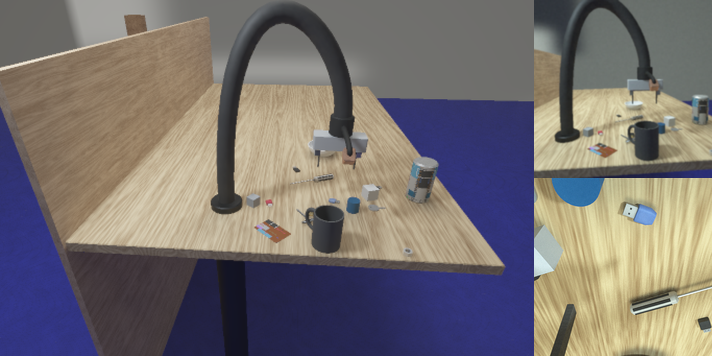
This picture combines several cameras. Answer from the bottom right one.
Could you estimate how far the screwdriver at (668, 299) is from the camera in centimetres? Just the number.
25.3

Along the optical axis, what's the offset from the plug at (640, 213) to the spot at (582, 350) in centimetres? Just the number.
19.7

Is the spot at (679, 228) or is the spot at (704, 326) the farther one from the camera?
spot at (704, 326)

